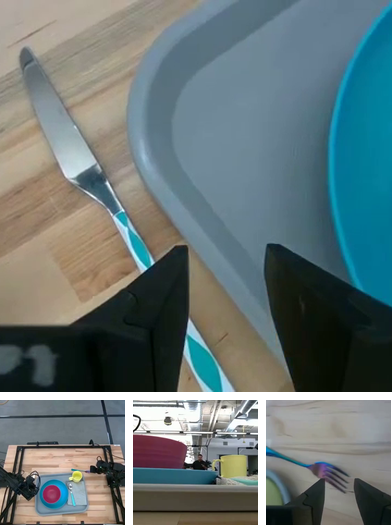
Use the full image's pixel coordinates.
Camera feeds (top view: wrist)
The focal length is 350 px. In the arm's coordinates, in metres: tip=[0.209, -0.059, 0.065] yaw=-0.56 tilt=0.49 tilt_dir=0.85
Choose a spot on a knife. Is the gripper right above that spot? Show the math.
Knife: at (72, 170)
Where the gripper would land: (209, 255)
Error right in the image ≈ -0.073 m
Error up in the image ≈ 0.046 m
Image right, in the arm's axes = (cos(yaw), sin(yaw)) = (cos(-0.56), sin(-0.56)) = (0.847, -0.531)
Image up, in the arm's axes = (-sin(yaw), cos(yaw)) = (0.531, 0.847)
Move = error right · image right + error up · image up = -0.073 · (0.847, -0.531) + 0.046 · (0.531, 0.847) = (-0.037, 0.078) m
Target = tip + move = (0.209, -0.059) + (-0.037, 0.078) = (0.172, 0.019) m
Length of the move = √((-0.037)² + 0.078²) = 0.086 m
Lined up (within 0.02 m)? 0.086 ≥ 0.02, so no
